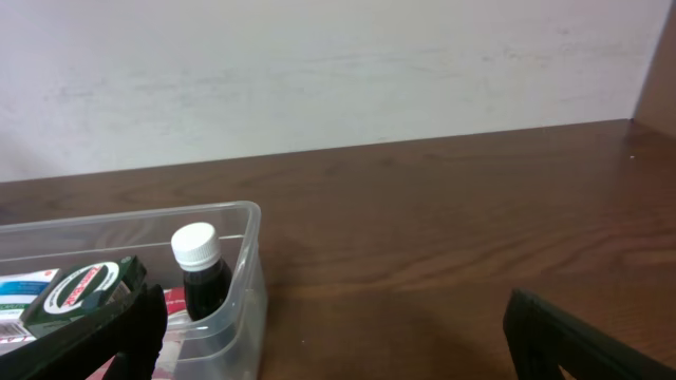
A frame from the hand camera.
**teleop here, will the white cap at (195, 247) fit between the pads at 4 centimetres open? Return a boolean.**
true

